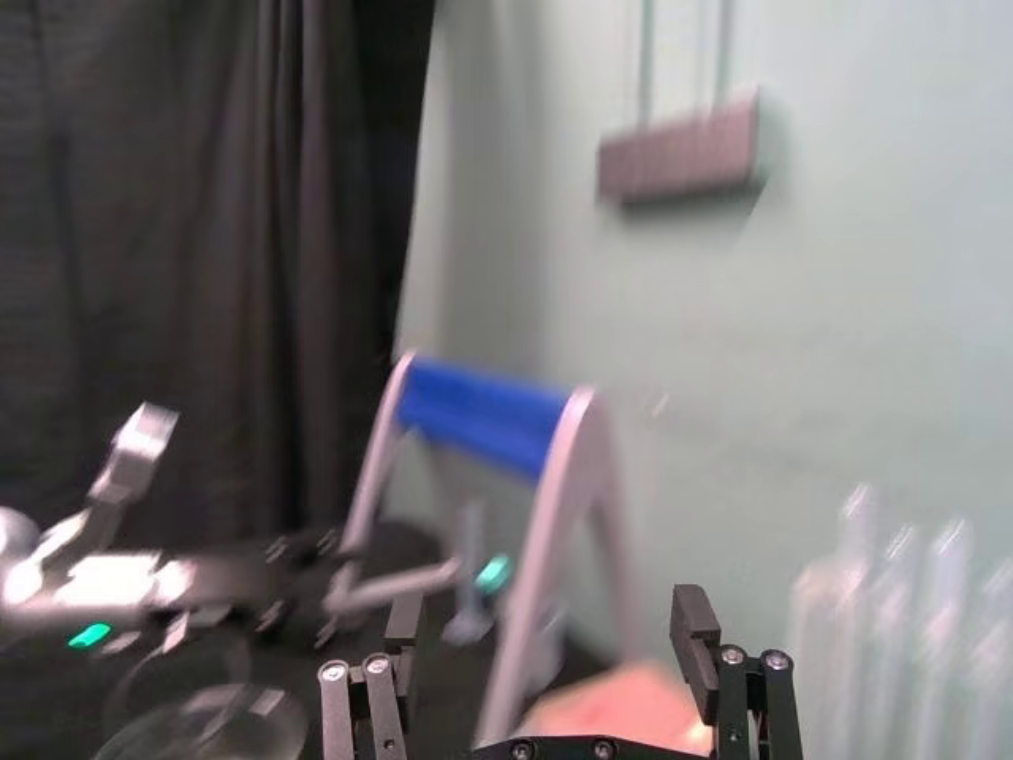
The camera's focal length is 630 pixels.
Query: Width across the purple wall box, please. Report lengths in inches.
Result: 3.8
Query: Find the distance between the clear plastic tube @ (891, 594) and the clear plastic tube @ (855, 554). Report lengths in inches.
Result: 1.1
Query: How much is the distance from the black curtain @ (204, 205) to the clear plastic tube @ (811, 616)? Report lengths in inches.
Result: 46.9
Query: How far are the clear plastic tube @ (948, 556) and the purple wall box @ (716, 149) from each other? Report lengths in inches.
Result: 22.0
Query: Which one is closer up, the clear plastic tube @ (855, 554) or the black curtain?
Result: clear plastic tube
